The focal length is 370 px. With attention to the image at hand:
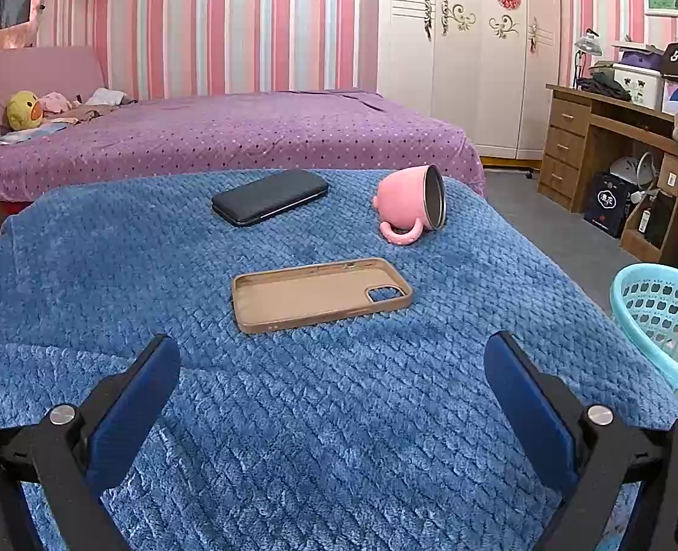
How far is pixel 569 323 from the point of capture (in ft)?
0.92

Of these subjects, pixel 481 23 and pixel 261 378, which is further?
pixel 481 23

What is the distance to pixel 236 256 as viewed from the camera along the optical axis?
0.38 metres

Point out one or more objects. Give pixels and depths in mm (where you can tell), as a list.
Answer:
- purple bed [221, 139]: 1044 mm
- light blue trash basket [656, 326]
- black phone [269, 204]: 460 mm
- tan phone case [321, 295]: 321 mm
- blue quilted blanket [306, 483]: 176 mm
- pink mug [411, 208]: 407 mm

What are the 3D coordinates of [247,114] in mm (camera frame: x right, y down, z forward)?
(-362, -627, 1337)

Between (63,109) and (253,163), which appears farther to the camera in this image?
(63,109)

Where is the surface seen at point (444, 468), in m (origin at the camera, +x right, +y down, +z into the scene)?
(0.059, 0.110, 0.185)

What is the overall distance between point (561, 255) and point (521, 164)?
1.54 m

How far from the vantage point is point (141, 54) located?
2.33 m

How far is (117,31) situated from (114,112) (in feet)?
3.58

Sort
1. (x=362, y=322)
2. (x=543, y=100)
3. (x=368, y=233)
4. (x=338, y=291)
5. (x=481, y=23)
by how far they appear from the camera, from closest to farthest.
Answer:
(x=362, y=322)
(x=338, y=291)
(x=368, y=233)
(x=481, y=23)
(x=543, y=100)

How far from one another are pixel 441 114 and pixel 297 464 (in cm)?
266.3

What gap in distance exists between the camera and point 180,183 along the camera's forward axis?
51.9 cm

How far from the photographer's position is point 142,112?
67.09 inches

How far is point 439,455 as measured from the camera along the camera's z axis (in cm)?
19.2

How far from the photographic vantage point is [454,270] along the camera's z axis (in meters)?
0.36

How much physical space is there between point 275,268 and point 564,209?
220.1 cm

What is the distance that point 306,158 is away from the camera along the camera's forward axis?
1.08 meters
